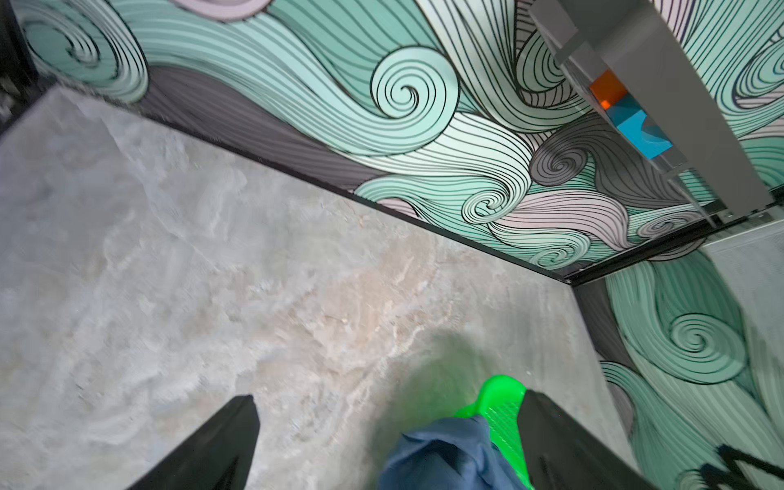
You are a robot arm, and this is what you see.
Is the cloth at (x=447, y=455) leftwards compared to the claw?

No.

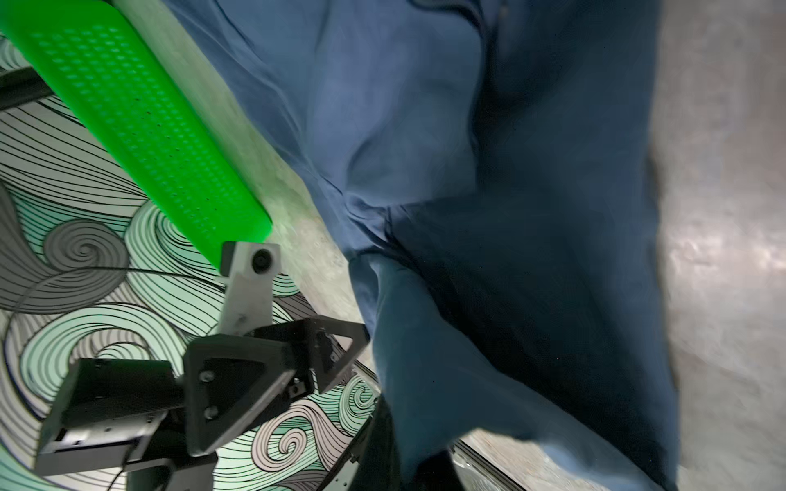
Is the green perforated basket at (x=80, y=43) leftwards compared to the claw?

Yes.

